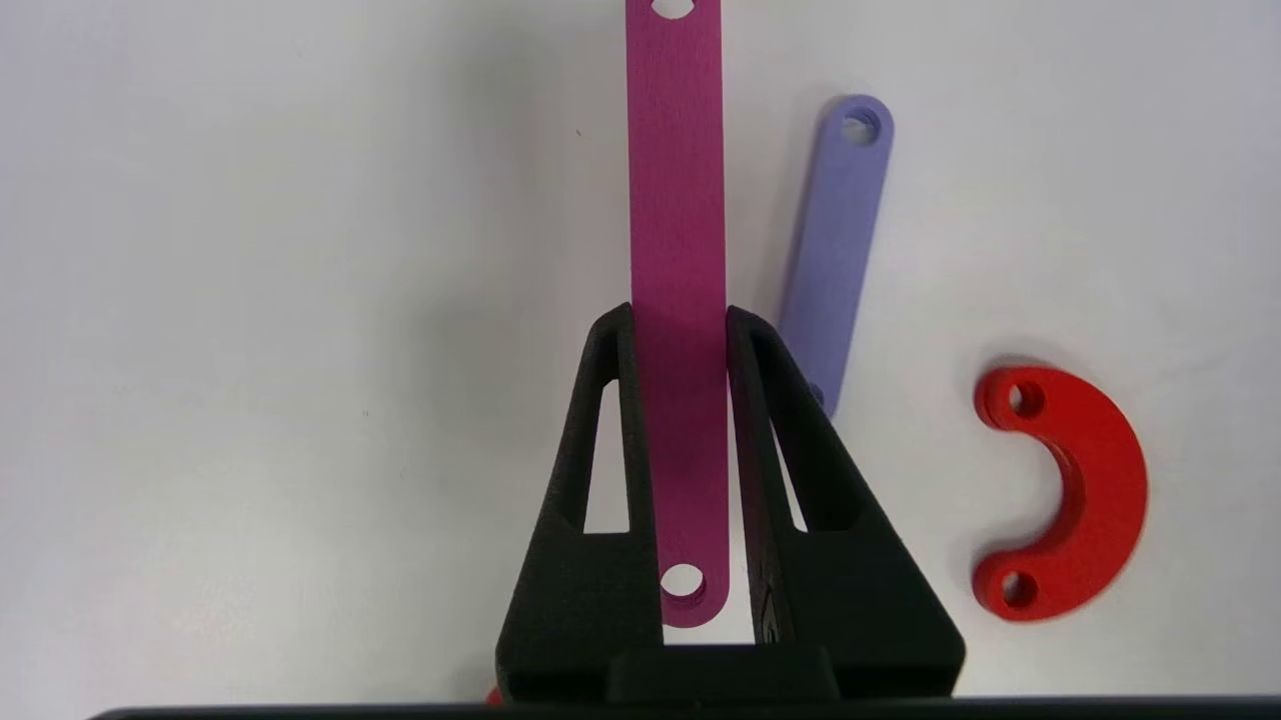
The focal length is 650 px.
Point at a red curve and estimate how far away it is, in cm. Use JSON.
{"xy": [1086, 495], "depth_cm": 16.8}
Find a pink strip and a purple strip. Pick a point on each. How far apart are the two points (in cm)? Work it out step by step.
Pink strip: pixel (677, 200), depth ≈ 11.5 cm
Purple strip: pixel (839, 239), depth ≈ 16.3 cm
Gap across the image ≈ 4.4 cm
Depth gap = 16.3 - 11.5 = 4.8 cm
Straight-line distance = √(gap across the image² + depth gap²) = √(4.4² + 4.8²) = 6.5 cm
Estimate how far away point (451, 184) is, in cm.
16.2
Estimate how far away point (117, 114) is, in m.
0.16
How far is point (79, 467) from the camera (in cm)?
15.6
